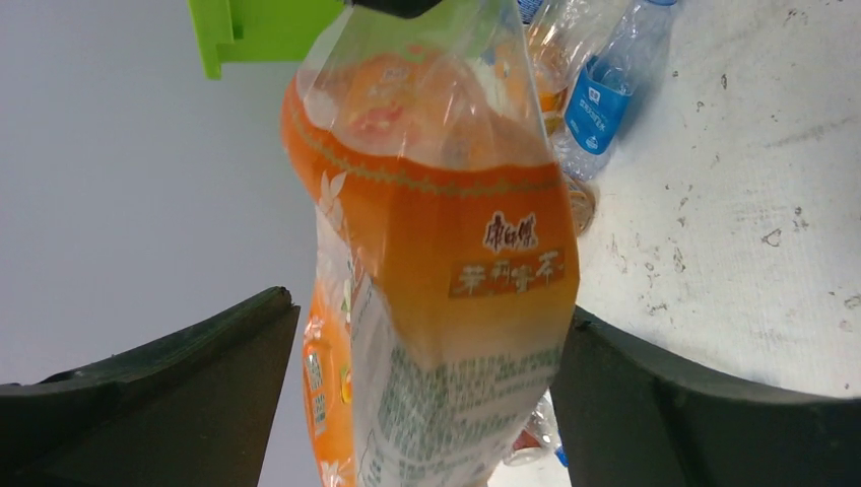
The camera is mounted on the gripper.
- Teleop check — nudging the hand 25 inches forward, would it still be short of the blue label at column 596, row 109? Yes or no?
- No
- Relative to where the hand is now, is the blue label at column 596, row 109 left or right? Answer in a sentence.
- To reach the blue label at column 596, row 109, the hand has to go right.
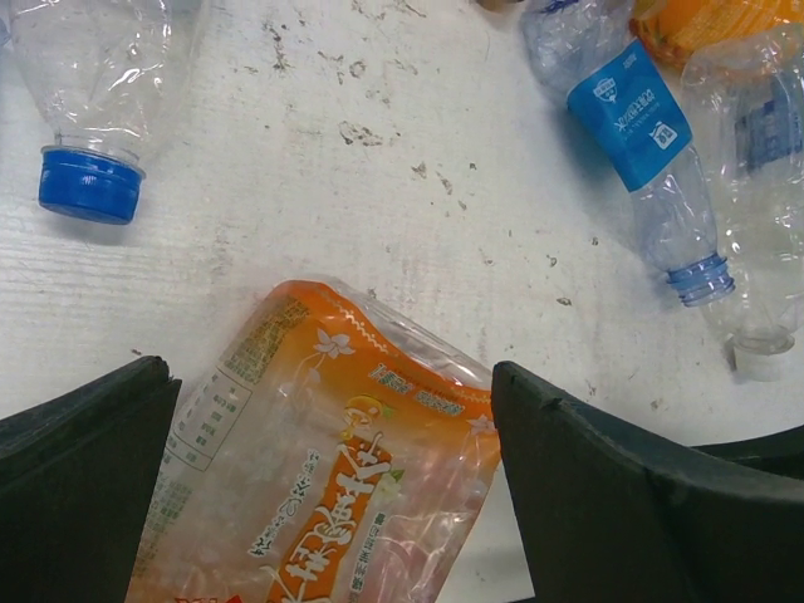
- Teleop check — nudging the hand 4 inches forward, would it still be short of the blue label at column 622, row 103? Yes or no?
- Yes
- Relative to where the hand is now, is the white cap at column 759, row 364 left or right? Answer in a sentence.
- To reach the white cap at column 759, row 364, the hand has to go right.
